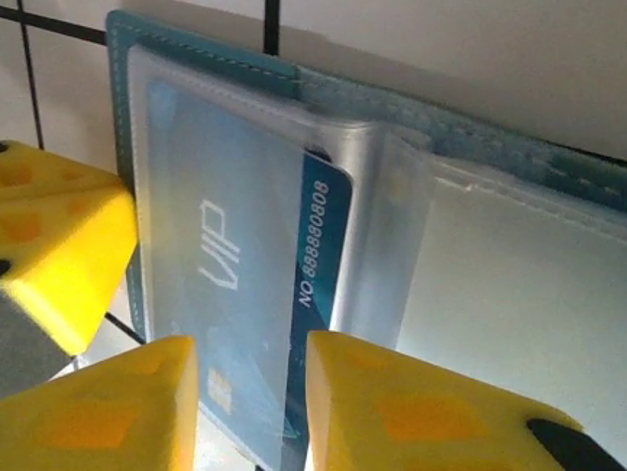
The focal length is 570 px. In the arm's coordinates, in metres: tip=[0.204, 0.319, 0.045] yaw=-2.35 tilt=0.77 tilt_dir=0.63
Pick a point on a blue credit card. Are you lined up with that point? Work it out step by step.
Blue credit card: at (317, 235)
Spot straight below the gripper: (318, 312)
Gap right in the image ≈ 0.000 m
Gap up in the image ≈ 0.016 m
Image right, in the arm's axes = (cos(yaw), sin(yaw)) = (cos(-2.35), sin(-2.35)) = (-0.703, -0.711)
Image up, in the arm's axes = (-sin(yaw), cos(yaw)) = (0.711, -0.703)
Move = gap right × image right + gap up × image up = 0.000 × (-0.703, -0.711) + 0.016 × (0.711, -0.703) = (0.011, -0.011) m
Target = tip + move = (0.204, 0.319) + (0.011, -0.011) = (0.215, 0.308) m
Length of the move = √(0.011² + (-0.011)²) = 0.016 m
Lined up (within 0.02 m)? 0.016 < 0.02, so yes
